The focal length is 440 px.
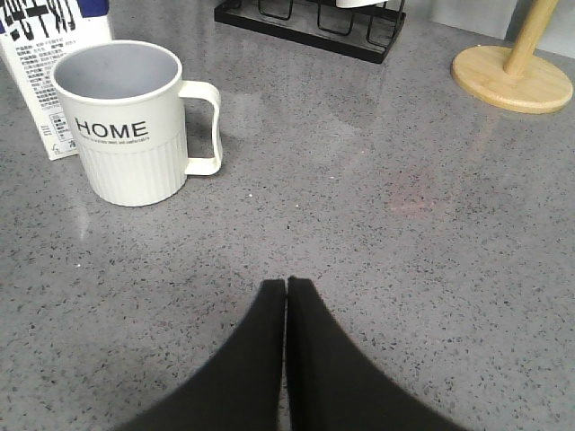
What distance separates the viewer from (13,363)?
25.2 cm

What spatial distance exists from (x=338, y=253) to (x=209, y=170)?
123 millimetres

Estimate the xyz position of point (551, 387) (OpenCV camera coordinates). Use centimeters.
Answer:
(15.9, 10.9, 26.6)

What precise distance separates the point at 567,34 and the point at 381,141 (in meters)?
0.34

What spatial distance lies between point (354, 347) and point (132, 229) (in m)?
0.28

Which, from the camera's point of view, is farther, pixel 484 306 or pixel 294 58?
pixel 294 58

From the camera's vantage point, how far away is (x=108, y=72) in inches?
13.09

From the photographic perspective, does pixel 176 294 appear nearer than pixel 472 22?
Yes

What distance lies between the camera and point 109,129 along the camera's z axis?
11.25 inches

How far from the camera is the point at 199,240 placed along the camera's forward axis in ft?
1.06

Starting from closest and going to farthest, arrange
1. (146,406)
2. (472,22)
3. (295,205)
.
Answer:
(146,406) < (295,205) < (472,22)

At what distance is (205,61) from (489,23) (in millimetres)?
395

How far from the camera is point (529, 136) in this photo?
44.9cm

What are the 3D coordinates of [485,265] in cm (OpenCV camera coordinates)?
(14.8, 4.4, 32.8)

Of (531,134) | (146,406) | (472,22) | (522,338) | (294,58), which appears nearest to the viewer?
(146,406)

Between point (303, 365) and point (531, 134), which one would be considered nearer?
point (303, 365)

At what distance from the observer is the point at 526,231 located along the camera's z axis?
35.7cm

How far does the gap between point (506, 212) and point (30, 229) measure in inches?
14.52

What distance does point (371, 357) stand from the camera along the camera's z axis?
27.0cm

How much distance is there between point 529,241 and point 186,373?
27.4 centimetres

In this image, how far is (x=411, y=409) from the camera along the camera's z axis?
2.28 inches

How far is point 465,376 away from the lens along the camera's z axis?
0.876 ft

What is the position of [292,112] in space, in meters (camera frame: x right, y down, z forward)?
(0.008, -0.093, 0.447)
